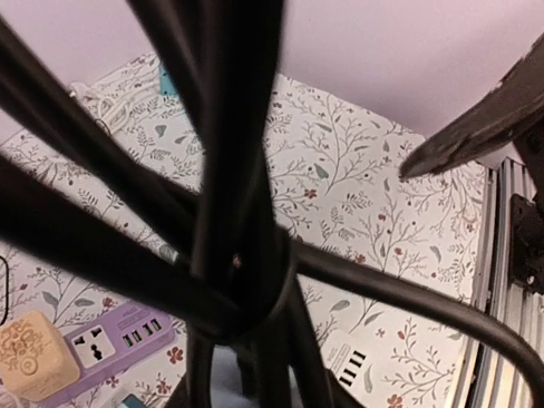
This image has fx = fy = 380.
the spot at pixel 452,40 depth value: 58 cm.
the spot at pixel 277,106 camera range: 64 cm.
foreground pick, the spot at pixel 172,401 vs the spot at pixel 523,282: The spot at pixel 172,401.
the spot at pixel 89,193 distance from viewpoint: 46 cm.
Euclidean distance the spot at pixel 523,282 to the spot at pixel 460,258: 11 cm.
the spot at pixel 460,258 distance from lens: 48 cm.
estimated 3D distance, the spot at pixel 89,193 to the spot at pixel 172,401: 45 cm.
